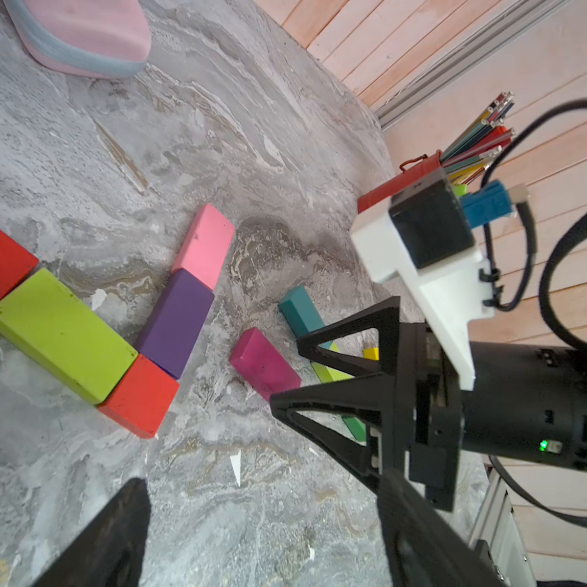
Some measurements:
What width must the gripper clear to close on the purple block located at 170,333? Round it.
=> Roughly 3 centimetres.
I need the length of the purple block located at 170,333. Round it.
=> Roughly 6 centimetres.
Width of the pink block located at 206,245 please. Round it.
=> Roughly 3 centimetres.
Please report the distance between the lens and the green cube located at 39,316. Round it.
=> Roughly 15 centimetres.
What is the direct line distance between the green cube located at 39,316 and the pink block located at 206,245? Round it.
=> Roughly 11 centimetres.
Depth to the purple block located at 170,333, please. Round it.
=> Roughly 19 centimetres.
